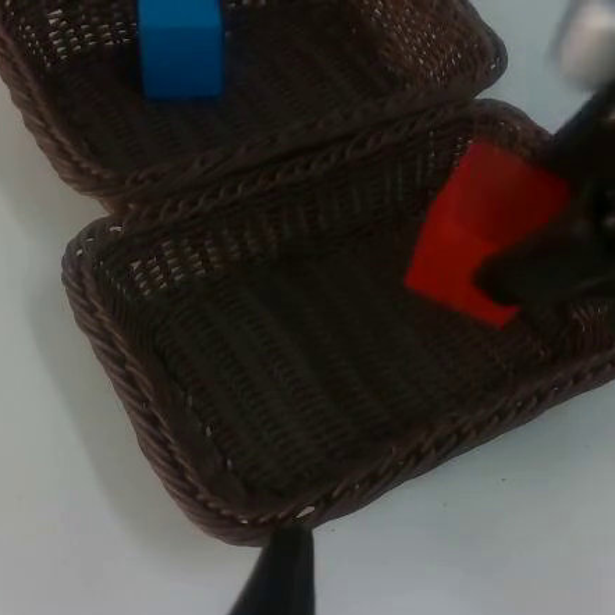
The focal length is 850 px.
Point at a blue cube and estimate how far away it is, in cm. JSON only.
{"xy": [180, 31], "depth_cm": 51.8}
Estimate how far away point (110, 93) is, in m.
0.556
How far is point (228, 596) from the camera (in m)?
0.407
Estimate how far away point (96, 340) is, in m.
0.403
